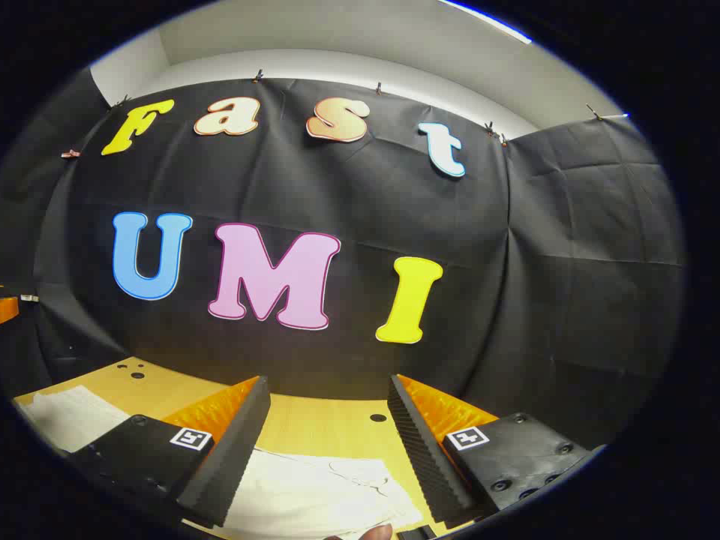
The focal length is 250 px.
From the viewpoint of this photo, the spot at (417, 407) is 10 cm away.
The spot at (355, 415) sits 68 cm from the camera.
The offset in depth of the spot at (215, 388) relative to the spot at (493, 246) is -25 cm.
